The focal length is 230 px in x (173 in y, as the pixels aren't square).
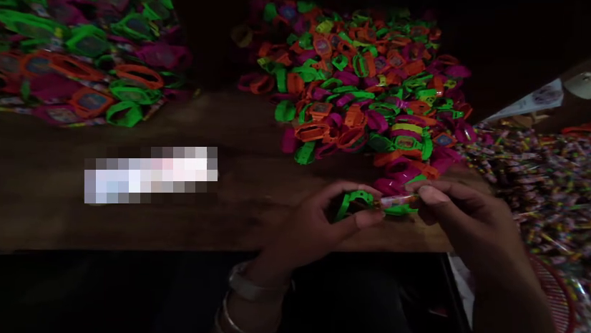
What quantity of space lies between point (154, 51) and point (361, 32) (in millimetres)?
420

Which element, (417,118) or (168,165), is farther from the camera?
(417,118)

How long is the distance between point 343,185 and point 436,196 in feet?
0.280

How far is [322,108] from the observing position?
378 millimetres

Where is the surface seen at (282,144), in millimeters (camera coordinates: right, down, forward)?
(-20, -50, 389)

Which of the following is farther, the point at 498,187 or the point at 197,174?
the point at 498,187

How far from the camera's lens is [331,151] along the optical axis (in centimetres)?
38.6

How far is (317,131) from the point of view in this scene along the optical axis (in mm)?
387

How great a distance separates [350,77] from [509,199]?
0.468m

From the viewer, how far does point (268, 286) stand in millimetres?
205

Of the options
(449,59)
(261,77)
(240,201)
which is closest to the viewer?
(240,201)

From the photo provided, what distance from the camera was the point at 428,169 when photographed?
38.0cm

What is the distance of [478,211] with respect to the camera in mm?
176

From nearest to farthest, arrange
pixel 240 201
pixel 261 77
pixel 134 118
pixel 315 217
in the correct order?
pixel 315 217 → pixel 240 201 → pixel 134 118 → pixel 261 77

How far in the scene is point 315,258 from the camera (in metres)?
0.209

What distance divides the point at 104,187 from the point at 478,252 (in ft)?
1.435

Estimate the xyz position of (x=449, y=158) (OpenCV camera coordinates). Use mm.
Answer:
(311, -22, 413)

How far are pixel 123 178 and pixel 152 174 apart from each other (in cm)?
3.5

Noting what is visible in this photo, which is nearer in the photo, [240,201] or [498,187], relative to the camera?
[240,201]

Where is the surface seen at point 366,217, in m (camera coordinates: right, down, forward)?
(0.065, 0.061, 0.199)

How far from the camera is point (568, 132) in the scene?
1.410 feet

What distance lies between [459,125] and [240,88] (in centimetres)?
46.4

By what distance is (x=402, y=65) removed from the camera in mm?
461
